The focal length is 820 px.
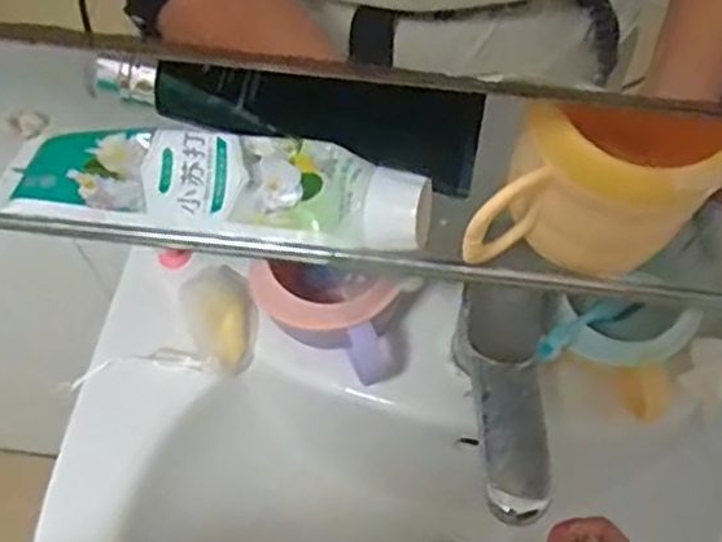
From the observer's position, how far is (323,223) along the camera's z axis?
0.348 m

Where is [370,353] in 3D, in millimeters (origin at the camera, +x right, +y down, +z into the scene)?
(6, 50, 502)

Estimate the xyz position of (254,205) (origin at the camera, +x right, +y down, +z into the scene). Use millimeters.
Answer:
(-45, -28, 355)

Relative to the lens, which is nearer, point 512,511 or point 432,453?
point 512,511

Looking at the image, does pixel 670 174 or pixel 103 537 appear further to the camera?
pixel 103 537

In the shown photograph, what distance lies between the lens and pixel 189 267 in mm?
581

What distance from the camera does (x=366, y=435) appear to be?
61.2cm

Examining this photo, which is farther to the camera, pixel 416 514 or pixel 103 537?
pixel 416 514

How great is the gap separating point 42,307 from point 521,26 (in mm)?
1330

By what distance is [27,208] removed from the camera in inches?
13.65

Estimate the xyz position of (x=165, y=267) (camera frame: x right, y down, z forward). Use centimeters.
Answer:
(-13.5, -0.2, 57.6)

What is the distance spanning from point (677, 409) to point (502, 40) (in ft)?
0.927

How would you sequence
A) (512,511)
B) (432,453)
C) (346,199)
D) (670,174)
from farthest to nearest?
(432,453)
(512,511)
(346,199)
(670,174)

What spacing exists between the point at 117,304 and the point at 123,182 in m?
0.230

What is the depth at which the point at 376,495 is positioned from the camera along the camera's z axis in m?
0.622

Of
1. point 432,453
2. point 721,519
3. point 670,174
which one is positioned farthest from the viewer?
point 432,453

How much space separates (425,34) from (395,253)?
29.5cm

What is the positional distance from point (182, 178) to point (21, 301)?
140.1cm

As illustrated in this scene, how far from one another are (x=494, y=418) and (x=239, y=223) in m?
0.187

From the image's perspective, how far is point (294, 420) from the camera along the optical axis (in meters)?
0.597

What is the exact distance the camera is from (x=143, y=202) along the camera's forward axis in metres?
0.360

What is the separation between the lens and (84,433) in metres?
0.523

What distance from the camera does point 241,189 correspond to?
1.173 ft
